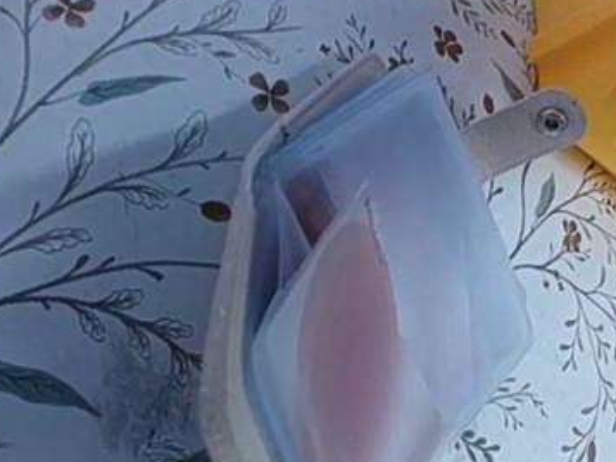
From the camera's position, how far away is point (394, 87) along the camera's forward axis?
0.505 ft

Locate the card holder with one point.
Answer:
[401, 247]

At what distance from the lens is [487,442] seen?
0.177 meters

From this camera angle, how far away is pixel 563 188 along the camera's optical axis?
0.792ft

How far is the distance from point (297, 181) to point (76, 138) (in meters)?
0.055

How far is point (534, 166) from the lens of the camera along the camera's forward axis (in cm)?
23.2

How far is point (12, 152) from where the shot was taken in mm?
124

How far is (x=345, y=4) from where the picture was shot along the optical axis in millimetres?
198

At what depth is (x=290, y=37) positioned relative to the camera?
17.9 cm

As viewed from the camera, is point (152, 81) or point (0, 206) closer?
point (0, 206)

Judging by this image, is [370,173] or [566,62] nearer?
[370,173]

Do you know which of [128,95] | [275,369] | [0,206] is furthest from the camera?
[128,95]

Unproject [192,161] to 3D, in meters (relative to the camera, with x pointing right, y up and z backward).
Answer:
(-0.030, 0.018, -0.149)

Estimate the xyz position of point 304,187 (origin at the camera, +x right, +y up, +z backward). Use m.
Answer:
(-0.001, 0.010, -0.129)

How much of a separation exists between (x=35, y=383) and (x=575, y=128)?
15.7 centimetres

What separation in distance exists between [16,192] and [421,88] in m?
0.106

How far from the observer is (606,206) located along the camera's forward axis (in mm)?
261

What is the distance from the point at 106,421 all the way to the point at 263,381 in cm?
6.2
